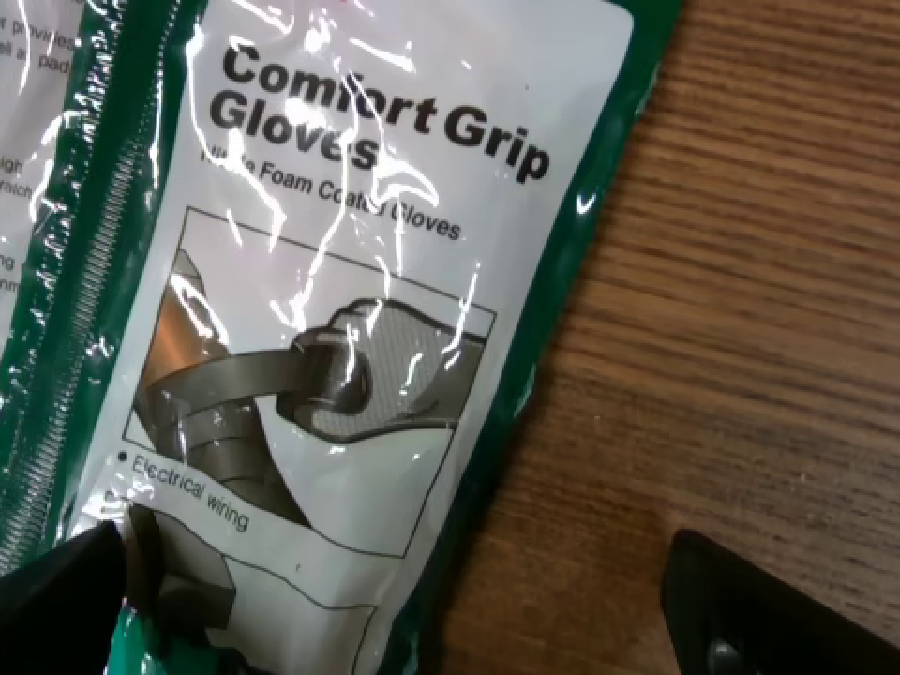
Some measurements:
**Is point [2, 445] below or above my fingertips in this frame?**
above

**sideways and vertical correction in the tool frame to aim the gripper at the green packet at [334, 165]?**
left: 0.8 cm, up: 5.7 cm

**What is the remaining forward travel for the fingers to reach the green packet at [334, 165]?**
approximately 1.8 cm

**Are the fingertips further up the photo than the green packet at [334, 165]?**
no

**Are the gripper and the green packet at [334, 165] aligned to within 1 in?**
no

